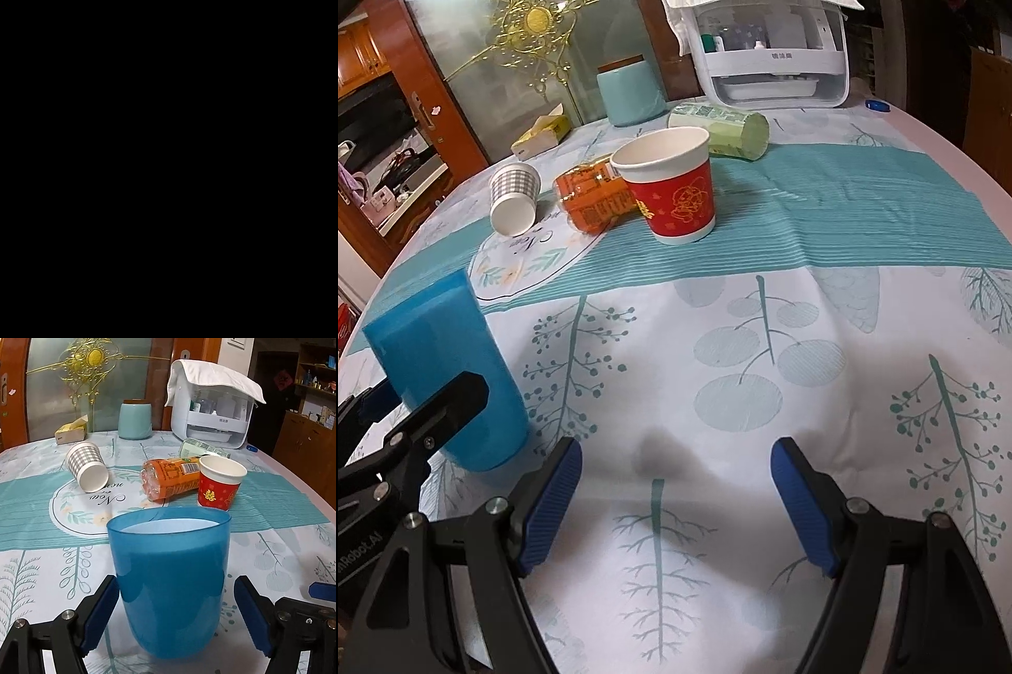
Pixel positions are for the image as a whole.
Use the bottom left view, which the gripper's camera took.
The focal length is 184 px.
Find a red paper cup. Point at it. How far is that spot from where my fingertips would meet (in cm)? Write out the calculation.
Where the fingertips would meet: at (174, 578), depth ≈ 13.1 cm
Red paper cup: at (219, 483), depth ≈ 23.4 cm
Ahead = object depth - fingertip depth = 23.4 - 13.1 = 10.3 cm
Right of the fingertips ≈ 6.0 cm
Down from the fingertips ≈ -9.7 cm
Total distance = √(ahead² + right² + down²) = √(10.3² + 6.0² + (-9.7)²) = 15.4 cm
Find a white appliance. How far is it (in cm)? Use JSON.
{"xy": [211, 411], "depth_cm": 48.7}
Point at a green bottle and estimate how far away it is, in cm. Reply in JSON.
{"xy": [202, 447], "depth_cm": 36.1}
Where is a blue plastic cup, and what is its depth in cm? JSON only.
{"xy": [171, 582], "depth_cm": 8.6}
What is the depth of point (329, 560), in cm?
23.5
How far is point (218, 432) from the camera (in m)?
0.539
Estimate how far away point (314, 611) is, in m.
0.089
